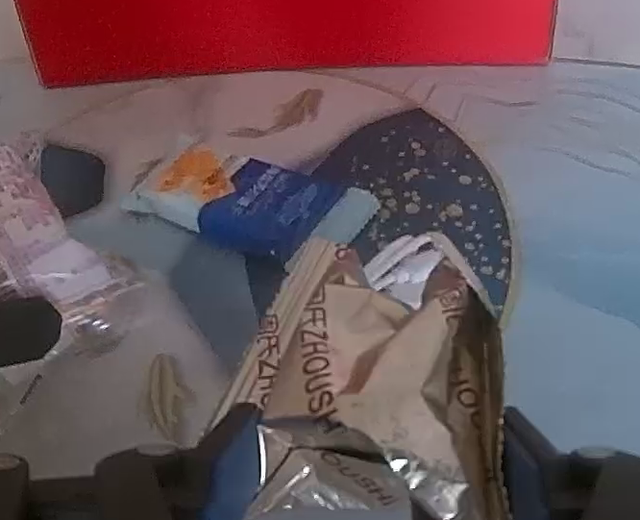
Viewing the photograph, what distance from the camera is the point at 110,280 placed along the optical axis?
20.1cm

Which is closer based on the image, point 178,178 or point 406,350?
point 406,350

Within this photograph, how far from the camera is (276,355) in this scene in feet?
0.468

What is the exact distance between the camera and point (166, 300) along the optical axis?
0.262 m

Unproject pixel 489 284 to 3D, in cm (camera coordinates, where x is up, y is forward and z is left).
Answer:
(-0.9, 25.4, -6.1)

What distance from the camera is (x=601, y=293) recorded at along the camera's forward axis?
247 mm

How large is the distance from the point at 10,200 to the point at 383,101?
199mm

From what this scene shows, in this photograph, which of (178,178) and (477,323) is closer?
(477,323)

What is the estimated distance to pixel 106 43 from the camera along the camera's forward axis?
358 millimetres

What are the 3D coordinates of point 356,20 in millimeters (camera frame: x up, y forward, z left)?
(119, 343, -17)

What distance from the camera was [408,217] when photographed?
11.12 inches

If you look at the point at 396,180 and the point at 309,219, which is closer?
the point at 309,219

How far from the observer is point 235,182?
28.3 cm

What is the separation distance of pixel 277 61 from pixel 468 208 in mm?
142

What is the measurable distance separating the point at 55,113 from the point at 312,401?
290 mm

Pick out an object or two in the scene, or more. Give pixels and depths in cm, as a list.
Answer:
- foil bag (386, 364): 13.3 cm

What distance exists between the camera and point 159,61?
36.6 cm

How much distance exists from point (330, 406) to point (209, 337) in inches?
4.94
